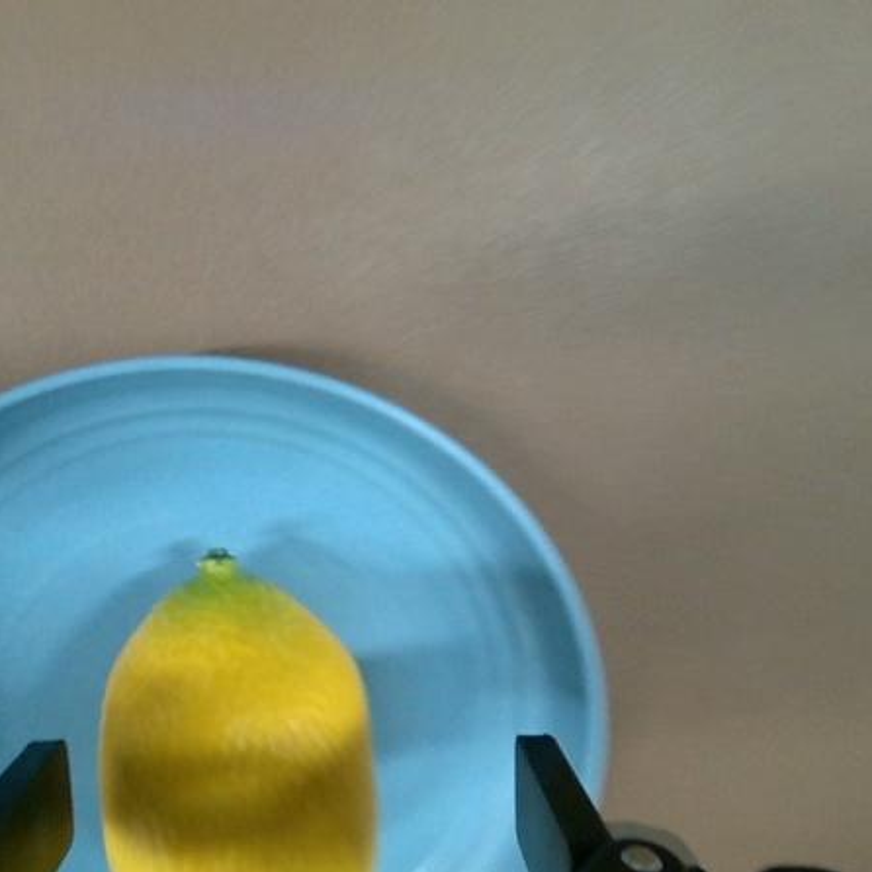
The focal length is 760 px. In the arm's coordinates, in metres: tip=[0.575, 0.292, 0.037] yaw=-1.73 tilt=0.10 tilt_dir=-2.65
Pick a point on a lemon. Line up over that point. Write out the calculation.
Lemon: at (237, 757)
Where the gripper would land: (295, 747)
Error right in the image ≈ -0.011 m
Error up in the image ≈ 0.007 m
Image right, in the arm's axes = (cos(yaw), sin(yaw)) = (cos(-1.73), sin(-1.73)) = (-0.159, -0.987)
Image up, in the arm's axes = (-sin(yaw), cos(yaw)) = (0.987, -0.159)
Move = error right × image right + error up × image up = -0.011 × (-0.159, -0.987) + 0.007 × (0.987, -0.159) = (0.009, 0.010) m
Target = tip + move = (0.575, 0.292) + (0.009, 0.010) = (0.584, 0.302) m
Distance to move = √(0.009² + 0.010²) = 0.013 m
Already lined up (within 0.02 m)? 0.013 < 0.02, so yes
